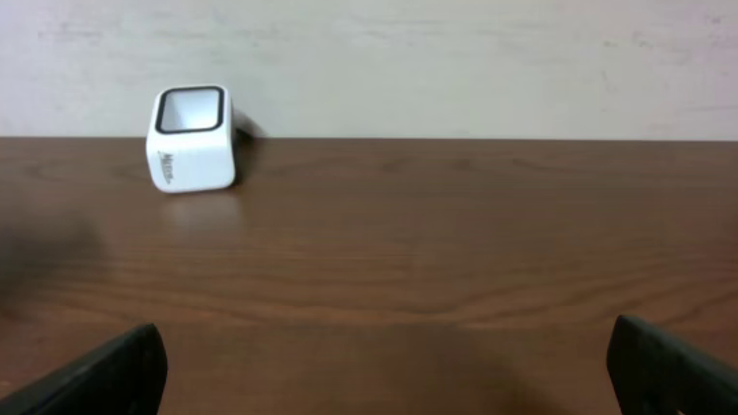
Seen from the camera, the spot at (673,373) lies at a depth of 7.4cm.
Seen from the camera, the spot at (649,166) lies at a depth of 52.5cm.
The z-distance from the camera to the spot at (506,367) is 28.4cm.
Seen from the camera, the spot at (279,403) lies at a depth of 26.7cm.
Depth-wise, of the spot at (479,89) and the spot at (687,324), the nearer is the spot at (687,324).
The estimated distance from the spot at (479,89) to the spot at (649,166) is 22.9cm.
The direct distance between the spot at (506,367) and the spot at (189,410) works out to 19.9cm.
